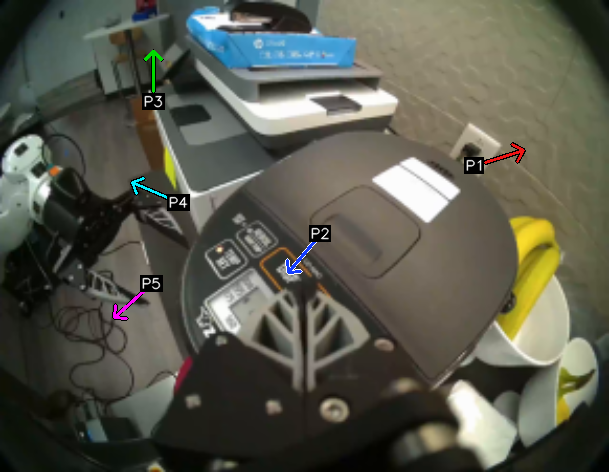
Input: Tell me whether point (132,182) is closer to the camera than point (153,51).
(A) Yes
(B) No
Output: A
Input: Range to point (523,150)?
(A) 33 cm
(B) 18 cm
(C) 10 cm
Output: A
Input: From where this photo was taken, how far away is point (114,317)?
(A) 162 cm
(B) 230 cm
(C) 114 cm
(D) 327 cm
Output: C
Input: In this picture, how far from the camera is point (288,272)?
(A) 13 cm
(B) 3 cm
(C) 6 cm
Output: A
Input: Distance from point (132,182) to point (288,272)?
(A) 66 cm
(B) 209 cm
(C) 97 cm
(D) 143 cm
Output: A
